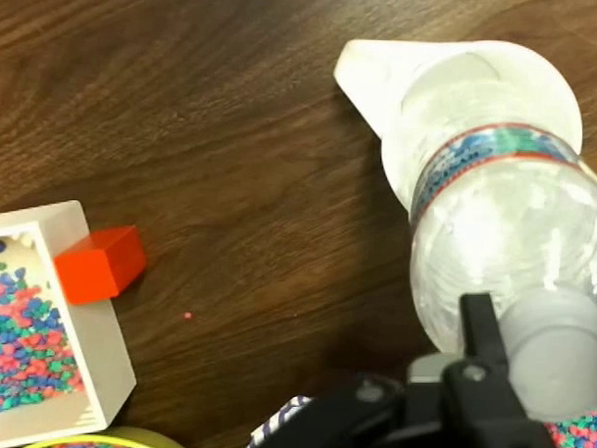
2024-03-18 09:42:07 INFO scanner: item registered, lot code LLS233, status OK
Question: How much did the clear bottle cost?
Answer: I can't tell what the bottle cost from a photo.

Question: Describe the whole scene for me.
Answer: A clear plastic bottle is held by a dark gripper above a brown wood-grain surface, with a white object beneath it. On the left, a red block is by the edge of a white container of small colorful pieces. Part of something with a yellow rim and a bit of striped material show along the bottom.

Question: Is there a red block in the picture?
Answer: Yes, there is.

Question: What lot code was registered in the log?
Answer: The lot code registered was LLS233.

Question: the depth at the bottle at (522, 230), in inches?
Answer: Somewhere near 7.1 inches.

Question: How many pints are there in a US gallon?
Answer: There are 8 US pints in a US gallon.

